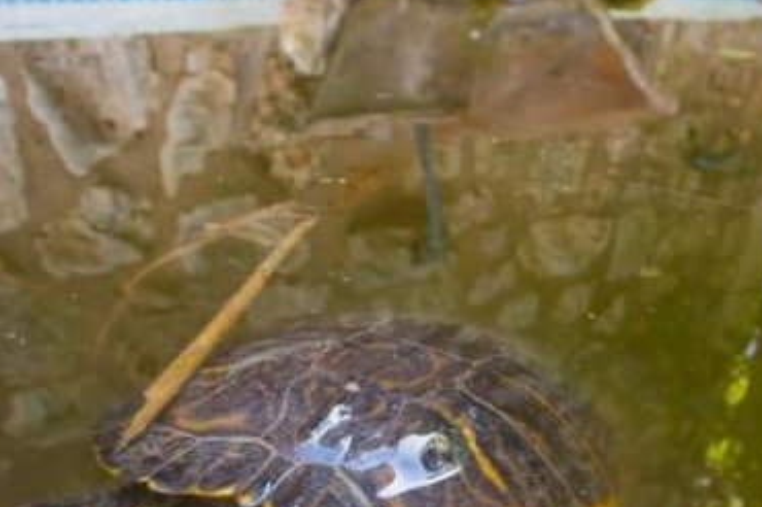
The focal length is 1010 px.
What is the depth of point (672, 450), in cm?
40.1
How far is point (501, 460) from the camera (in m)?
0.36
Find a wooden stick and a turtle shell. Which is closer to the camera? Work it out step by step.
Wooden stick: at (211, 334), depth ≈ 40.2 cm
Turtle shell: at (394, 462), depth ≈ 34.9 cm
Comparison: 34.9 < 40.2
Closer to the camera: turtle shell
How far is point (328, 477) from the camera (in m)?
0.34
